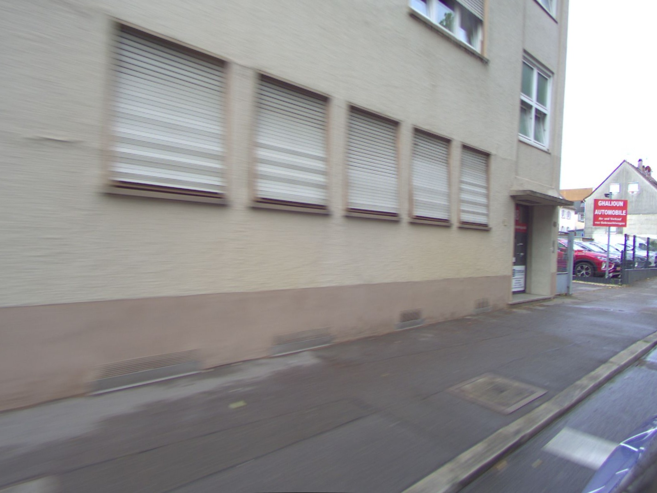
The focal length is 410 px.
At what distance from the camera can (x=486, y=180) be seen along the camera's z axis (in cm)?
813

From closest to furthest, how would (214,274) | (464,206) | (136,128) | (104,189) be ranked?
1. (104,189)
2. (136,128)
3. (214,274)
4. (464,206)

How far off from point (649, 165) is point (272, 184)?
73.9 m

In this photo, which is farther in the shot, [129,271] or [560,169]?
[560,169]

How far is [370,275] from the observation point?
579 cm

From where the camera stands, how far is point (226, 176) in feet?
13.7

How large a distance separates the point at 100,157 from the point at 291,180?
206cm

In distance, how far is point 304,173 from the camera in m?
4.91

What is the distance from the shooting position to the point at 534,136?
9725mm

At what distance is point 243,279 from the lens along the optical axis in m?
4.40

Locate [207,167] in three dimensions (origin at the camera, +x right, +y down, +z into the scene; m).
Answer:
(-1.21, -0.76, 4.03)

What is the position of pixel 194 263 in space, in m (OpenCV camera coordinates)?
(-1.33, 0.17, 3.98)

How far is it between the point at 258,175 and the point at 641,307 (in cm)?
925

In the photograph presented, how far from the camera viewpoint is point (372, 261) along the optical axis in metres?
5.83

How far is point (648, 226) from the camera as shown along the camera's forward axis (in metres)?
56.8

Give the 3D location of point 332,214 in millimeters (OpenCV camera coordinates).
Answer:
(52, -402, 5261)

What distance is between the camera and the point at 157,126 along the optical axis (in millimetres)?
3715

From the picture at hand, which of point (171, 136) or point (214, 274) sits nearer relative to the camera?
point (171, 136)

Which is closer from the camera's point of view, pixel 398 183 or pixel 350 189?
pixel 350 189

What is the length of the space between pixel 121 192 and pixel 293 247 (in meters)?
2.02

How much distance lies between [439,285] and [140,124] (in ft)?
17.1

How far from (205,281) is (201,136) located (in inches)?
55.4

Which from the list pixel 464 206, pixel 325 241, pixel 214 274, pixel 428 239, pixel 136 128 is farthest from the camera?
pixel 464 206
